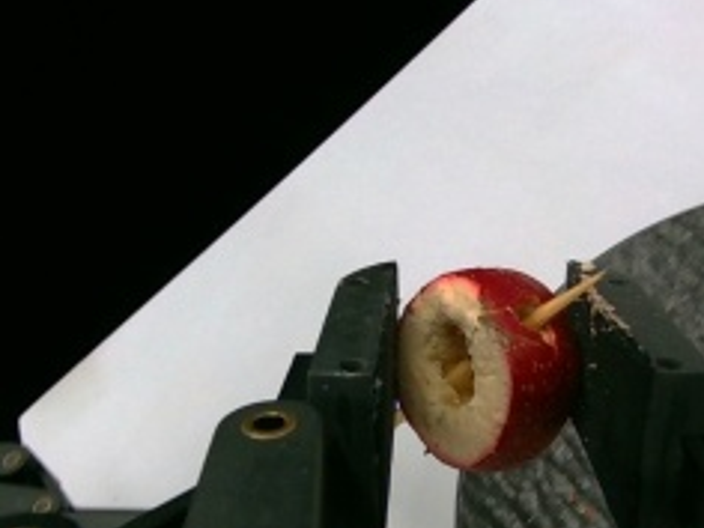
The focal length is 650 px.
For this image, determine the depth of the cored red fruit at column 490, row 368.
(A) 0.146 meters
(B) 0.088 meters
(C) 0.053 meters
(B) 0.088 meters

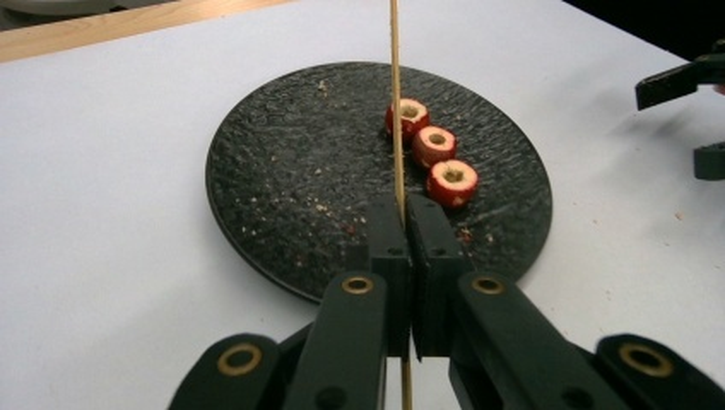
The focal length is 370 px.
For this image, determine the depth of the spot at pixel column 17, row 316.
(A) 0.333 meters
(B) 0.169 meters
(B) 0.169 meters

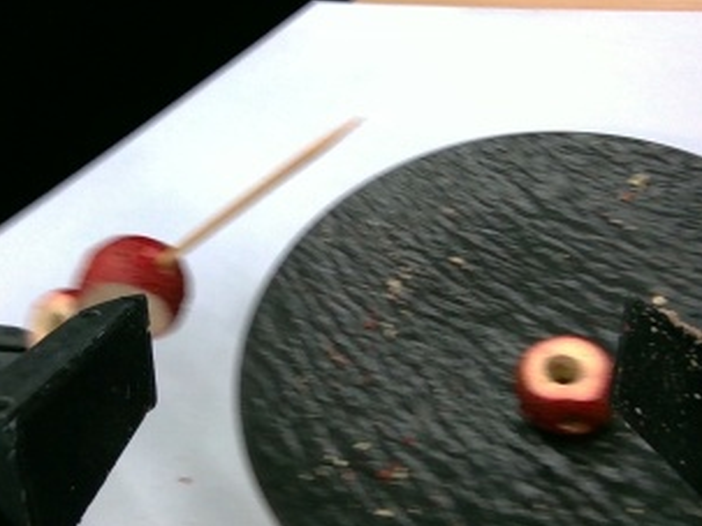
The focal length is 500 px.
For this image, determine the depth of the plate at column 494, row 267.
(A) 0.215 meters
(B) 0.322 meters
(A) 0.215 meters

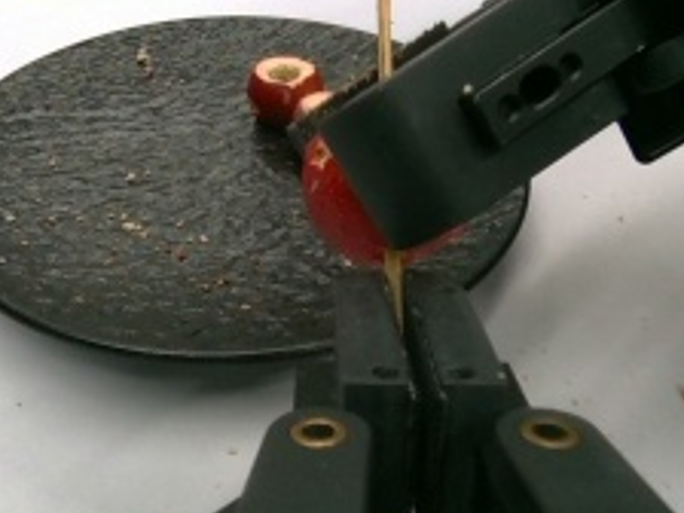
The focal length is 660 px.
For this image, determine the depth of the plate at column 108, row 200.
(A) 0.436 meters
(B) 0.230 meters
(B) 0.230 meters

